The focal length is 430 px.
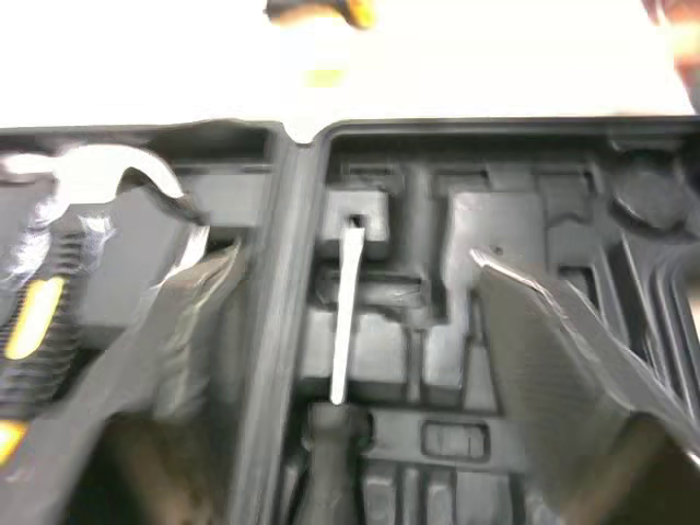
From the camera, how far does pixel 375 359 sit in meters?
0.16

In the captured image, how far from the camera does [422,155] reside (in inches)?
8.11

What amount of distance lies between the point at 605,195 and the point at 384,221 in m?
0.10

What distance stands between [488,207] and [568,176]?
44 millimetres

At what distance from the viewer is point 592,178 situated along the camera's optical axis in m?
0.19

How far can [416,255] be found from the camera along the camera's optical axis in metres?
0.19

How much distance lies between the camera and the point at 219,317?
0.07m

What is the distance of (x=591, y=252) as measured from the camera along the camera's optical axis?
17.4 centimetres

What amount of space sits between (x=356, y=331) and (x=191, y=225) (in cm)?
8.7

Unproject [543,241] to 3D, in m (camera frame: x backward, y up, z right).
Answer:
(-0.174, 0.007, 0.079)

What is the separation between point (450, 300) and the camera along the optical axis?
0.17 meters

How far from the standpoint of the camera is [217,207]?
19.2cm

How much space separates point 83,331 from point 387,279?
0.418ft

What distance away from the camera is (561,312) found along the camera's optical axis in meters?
0.07

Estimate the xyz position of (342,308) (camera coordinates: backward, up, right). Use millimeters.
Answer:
(-169, -20, -3)

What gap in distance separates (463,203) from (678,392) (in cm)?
10.3

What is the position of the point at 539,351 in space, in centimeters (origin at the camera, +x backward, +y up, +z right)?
(-6.9, -1.5, 3.1)

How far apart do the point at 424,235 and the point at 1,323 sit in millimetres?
185
